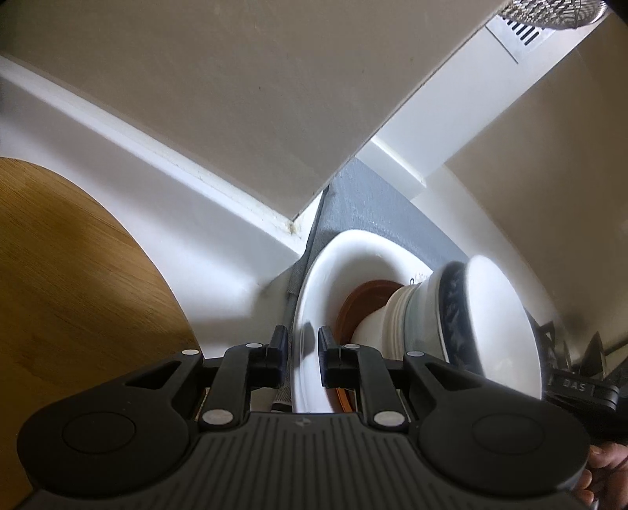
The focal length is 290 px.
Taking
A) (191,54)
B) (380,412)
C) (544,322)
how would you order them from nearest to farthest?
(380,412) → (191,54) → (544,322)

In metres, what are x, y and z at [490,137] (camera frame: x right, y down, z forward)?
(0.312, -0.217, 0.397)

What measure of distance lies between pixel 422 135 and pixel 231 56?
0.279m

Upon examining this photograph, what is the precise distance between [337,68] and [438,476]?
0.115 meters

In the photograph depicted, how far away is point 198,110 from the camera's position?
104 millimetres

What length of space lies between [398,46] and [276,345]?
11.6 centimetres

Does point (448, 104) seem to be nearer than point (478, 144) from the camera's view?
Yes

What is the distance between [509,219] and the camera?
505 mm

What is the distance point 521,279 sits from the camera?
59.0 centimetres

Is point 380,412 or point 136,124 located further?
point 136,124

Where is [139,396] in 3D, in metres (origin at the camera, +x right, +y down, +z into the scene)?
(-0.045, 0.035, 0.064)

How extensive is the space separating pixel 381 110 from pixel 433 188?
451 millimetres

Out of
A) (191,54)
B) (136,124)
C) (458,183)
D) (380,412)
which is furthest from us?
(458,183)

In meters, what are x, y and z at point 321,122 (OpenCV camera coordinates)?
(0.005, -0.052, 0.099)

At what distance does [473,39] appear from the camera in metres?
0.196

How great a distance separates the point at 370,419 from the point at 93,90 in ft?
0.589

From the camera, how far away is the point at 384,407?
64 millimetres

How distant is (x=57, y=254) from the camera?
113 millimetres

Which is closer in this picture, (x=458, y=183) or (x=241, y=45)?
(x=241, y=45)

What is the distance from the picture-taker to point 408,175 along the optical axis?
33.6 centimetres

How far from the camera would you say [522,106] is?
334mm

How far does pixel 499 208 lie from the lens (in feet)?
1.623

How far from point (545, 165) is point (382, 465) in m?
0.598
